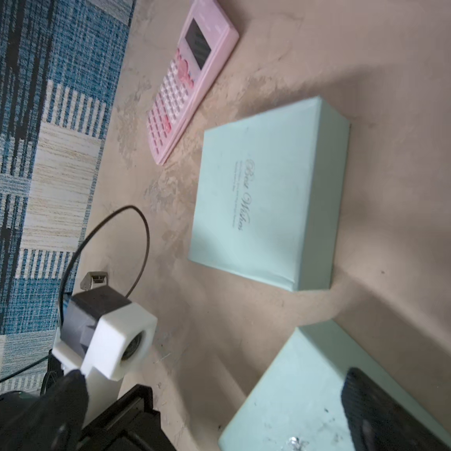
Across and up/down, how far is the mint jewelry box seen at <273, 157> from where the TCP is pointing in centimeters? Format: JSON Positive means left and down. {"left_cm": -3.3, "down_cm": -5.7}
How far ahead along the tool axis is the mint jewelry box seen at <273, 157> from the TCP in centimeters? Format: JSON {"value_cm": 8.7}
